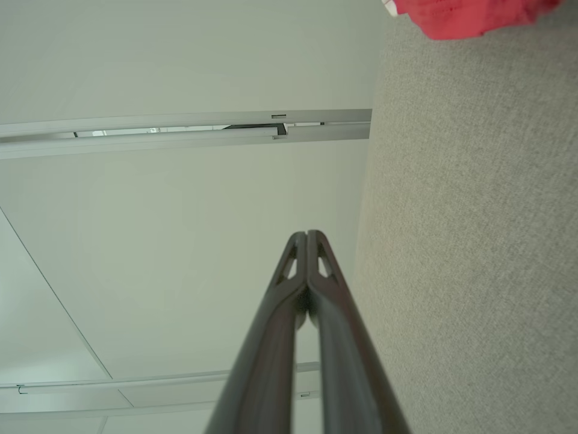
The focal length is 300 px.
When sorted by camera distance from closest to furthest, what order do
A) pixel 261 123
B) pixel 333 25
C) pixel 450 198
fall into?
pixel 450 198 → pixel 333 25 → pixel 261 123

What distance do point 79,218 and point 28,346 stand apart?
660 mm

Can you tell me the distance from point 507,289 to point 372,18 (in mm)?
651

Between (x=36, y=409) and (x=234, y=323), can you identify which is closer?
(x=234, y=323)

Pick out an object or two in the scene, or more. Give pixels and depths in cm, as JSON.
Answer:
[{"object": "garment", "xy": [465, 17], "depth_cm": 12.3}]

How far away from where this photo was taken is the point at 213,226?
2.834 feet

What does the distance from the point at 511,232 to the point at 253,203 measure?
2.333 ft

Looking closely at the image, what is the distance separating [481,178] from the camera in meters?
0.178

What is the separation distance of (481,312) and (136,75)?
0.752 meters

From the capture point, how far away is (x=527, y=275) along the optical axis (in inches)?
5.86

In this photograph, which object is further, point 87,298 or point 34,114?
point 87,298

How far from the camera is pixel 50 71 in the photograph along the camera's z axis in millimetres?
634

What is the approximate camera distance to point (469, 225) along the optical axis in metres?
0.191

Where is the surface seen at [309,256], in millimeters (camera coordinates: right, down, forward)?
(6, 12, 88)

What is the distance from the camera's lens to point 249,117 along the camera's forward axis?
718mm

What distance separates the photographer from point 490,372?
0.581 feet

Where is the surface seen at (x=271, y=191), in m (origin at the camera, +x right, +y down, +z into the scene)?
(-0.047, -0.069, 0.817)

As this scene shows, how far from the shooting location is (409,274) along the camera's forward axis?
0.912 ft
